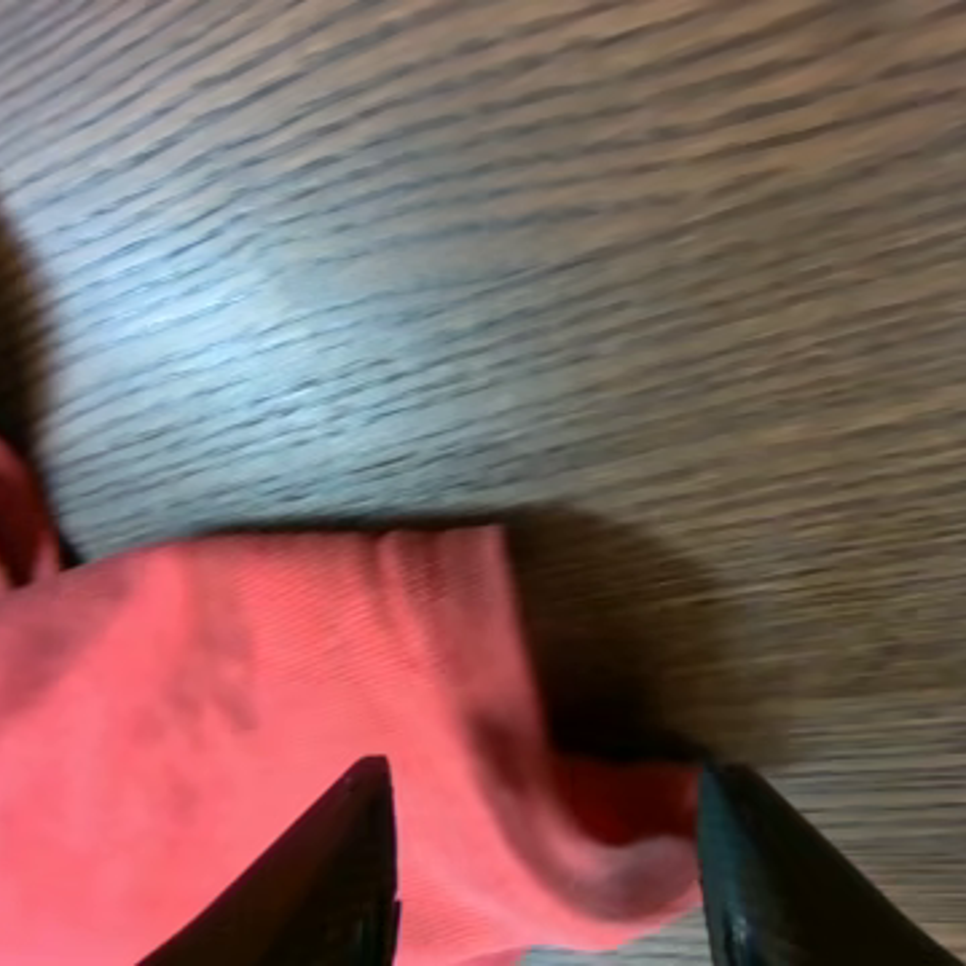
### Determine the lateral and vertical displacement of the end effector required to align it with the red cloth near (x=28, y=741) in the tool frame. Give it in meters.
left by 0.088 m, down by 0.026 m

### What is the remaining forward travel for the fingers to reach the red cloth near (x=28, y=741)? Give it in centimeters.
approx. 3.8 cm

